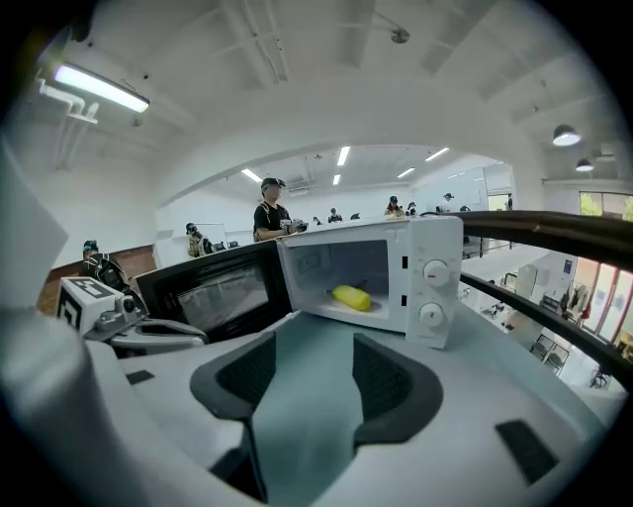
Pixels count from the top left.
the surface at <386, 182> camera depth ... 195 inches
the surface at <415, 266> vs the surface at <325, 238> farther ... the surface at <325, 238>
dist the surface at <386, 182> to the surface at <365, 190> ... 36 inches
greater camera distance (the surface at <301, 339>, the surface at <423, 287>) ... the surface at <301, 339>
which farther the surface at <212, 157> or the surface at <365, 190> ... the surface at <365, 190>
